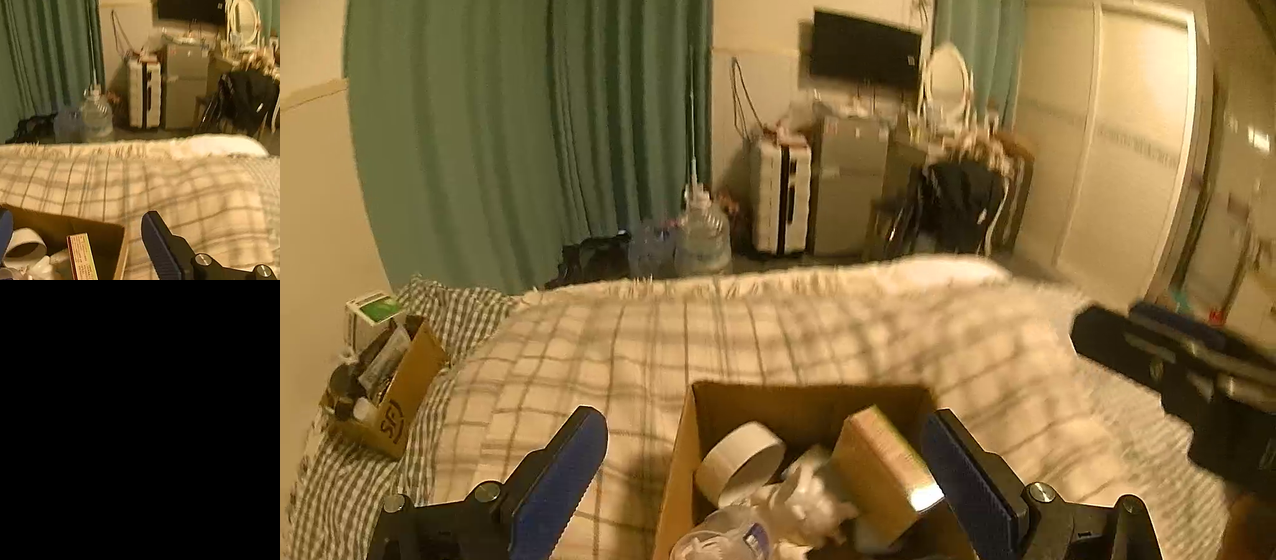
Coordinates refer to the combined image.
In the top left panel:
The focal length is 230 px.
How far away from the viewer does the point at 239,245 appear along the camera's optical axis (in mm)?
324

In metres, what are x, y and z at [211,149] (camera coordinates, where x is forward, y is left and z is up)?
(0.778, -0.254, -0.029)

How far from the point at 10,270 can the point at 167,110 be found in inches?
75.50

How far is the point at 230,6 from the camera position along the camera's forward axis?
1.995 m

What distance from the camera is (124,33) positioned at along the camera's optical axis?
2073mm

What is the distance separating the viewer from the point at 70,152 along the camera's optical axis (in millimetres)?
719

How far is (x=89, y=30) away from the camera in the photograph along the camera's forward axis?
81.37 inches

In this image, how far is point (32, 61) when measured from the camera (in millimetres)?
2074

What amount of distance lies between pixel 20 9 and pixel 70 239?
2330 millimetres

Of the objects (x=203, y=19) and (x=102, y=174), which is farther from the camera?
(x=203, y=19)

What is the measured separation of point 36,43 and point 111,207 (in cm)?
213.7

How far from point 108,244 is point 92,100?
60.07 inches

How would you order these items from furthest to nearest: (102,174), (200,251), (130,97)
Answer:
(130,97)
(102,174)
(200,251)

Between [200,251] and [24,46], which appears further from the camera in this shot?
[24,46]

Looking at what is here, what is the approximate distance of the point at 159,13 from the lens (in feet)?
6.497

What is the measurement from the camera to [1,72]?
1.731 meters

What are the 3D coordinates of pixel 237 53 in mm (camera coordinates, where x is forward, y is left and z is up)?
(2056, -1030, 856)

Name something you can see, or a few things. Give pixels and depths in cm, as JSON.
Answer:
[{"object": "suitcase", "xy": [145, 94], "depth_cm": 195.0}, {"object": "packet", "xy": [83, 269], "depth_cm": 25.6}, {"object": "TV", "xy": [189, 0], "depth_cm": 192.0}]
